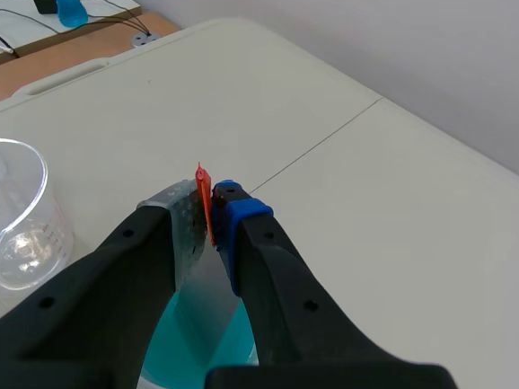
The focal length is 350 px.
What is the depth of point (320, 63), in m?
0.455
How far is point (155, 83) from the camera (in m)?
0.413
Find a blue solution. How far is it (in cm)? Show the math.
Position in the image: (73, 15)
Edges: (58, 10), (80, 2)
Span in the image = √((80 - 58)² + (10 - 2)²) = 23 px
Actual span ≈ 5.5 cm
Distance from the camera = focal length × actual span / span in the image = 350 × 5.5 / 23 = 83.7 cm
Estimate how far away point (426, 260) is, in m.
0.291
